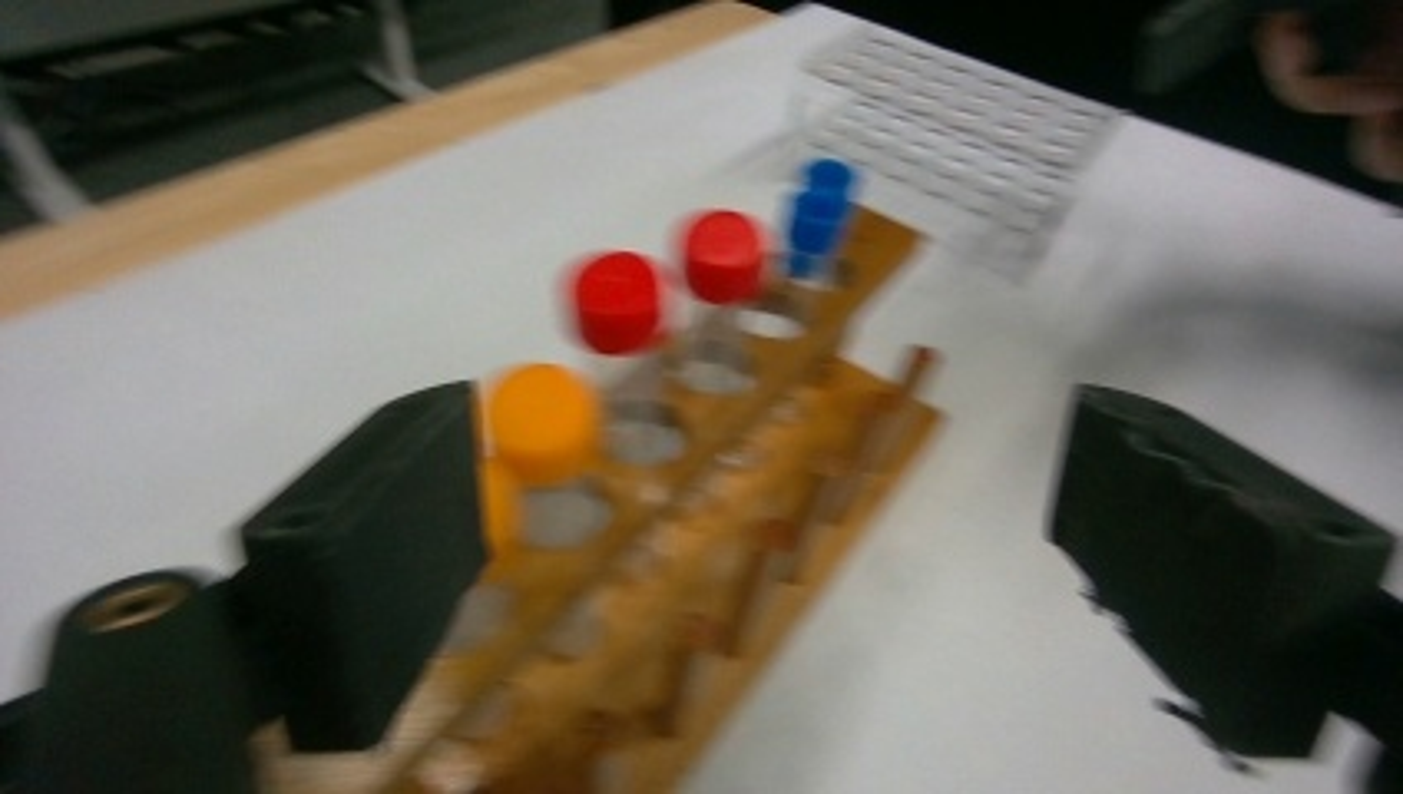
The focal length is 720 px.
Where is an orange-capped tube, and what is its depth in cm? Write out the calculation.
Position in the image: (544, 415)
Endpoints: (500, 460), (596, 452)
Apparent size = sqrt((596 - 500)^2 + (460 - 452)^2) = 96 px
True size ≈ 1.7 cm
Distance from the camera = focal length * true size / apparent size = 720 * 1.7 / 96 = 12.8 cm
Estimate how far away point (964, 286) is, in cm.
37.7
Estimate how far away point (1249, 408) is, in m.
0.331
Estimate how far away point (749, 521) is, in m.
0.247
